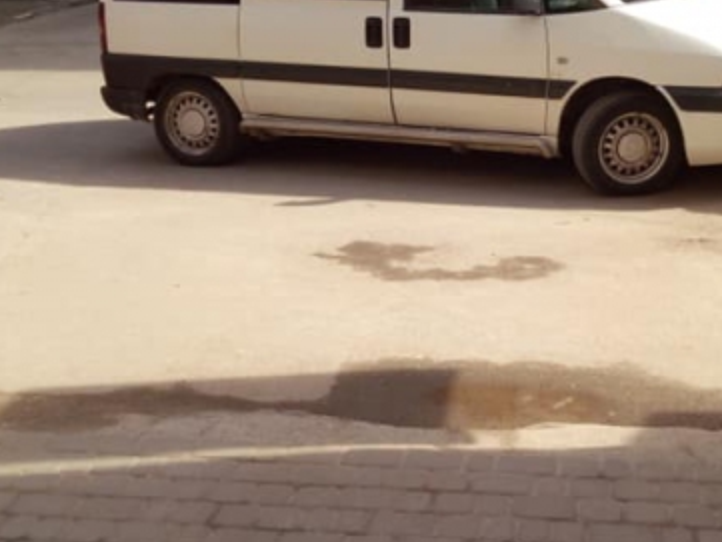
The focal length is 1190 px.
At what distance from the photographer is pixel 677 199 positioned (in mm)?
7331

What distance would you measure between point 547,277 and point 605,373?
1.27m

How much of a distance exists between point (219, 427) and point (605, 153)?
3.81 metres

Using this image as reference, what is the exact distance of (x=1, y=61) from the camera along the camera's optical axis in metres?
14.6

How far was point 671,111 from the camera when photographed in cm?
716

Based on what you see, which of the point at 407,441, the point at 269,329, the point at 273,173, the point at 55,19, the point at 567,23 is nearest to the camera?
the point at 407,441

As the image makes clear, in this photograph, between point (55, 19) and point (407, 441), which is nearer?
point (407, 441)

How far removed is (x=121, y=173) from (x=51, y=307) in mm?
2959

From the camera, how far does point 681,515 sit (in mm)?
3519

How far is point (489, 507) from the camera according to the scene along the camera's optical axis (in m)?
3.64

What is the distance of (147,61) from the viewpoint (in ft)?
28.4

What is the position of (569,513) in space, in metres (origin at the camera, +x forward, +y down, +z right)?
(3.57, 0.72, 0.63)

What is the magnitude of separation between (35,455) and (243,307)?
5.53 ft

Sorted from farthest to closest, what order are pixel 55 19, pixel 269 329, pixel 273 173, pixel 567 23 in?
pixel 55 19 > pixel 273 173 > pixel 567 23 > pixel 269 329

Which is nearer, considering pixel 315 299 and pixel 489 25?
pixel 315 299

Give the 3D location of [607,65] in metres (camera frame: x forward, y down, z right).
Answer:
(7.16, -1.26, 1.51)

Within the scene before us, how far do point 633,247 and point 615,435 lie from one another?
2.41 meters

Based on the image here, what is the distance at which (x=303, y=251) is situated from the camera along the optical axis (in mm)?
6633

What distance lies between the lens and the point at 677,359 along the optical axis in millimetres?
4860

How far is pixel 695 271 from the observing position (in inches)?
234

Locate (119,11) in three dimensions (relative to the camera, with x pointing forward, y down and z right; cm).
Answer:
(866, -188, -173)

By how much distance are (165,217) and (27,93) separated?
5.40 meters

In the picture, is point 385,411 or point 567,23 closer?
point 385,411
